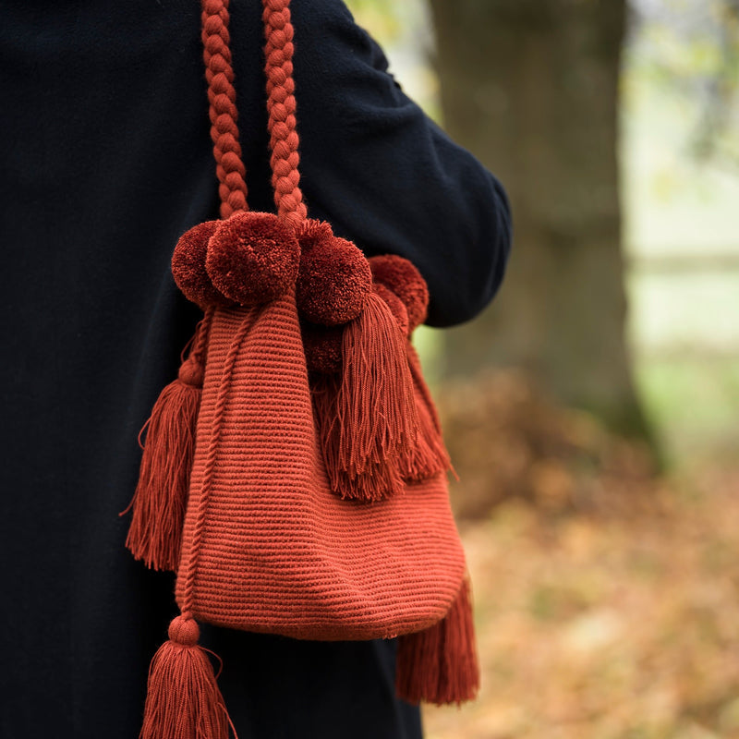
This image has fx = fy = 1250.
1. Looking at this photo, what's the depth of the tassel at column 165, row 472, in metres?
About 0.925 metres.
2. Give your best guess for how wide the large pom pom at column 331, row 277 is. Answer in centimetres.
About 5.3 centimetres.
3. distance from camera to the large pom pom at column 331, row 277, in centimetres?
About 89.6 centimetres.
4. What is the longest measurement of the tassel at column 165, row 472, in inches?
About 6.3 inches.
